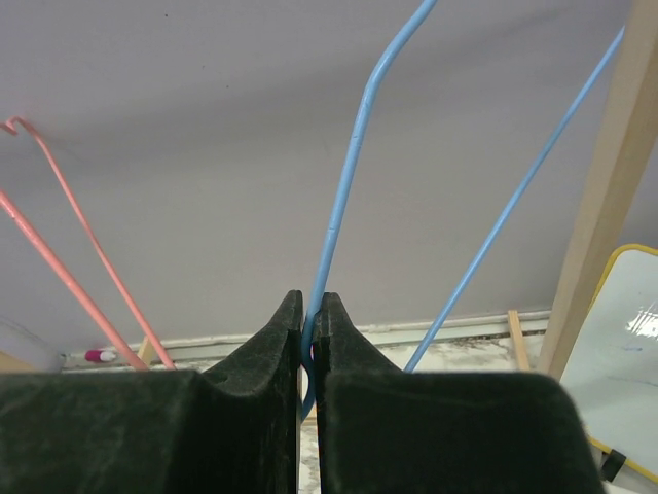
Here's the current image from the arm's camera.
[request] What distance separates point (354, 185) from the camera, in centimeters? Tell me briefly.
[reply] The z-distance from the camera to point (354, 185) is 40.1 cm.
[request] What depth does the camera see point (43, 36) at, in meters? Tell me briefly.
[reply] The depth of point (43, 36) is 0.300 m.
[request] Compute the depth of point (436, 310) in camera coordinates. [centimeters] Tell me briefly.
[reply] Measured from the camera, point (436, 310) is 58.0 cm away.
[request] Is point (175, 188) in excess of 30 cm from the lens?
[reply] yes
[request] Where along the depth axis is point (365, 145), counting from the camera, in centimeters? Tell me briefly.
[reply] From the viewpoint of this photo, point (365, 145) is 36.0 cm away.
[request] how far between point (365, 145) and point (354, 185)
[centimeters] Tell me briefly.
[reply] A string stretched from point (365, 145) to point (354, 185) would measure 5.0 cm.
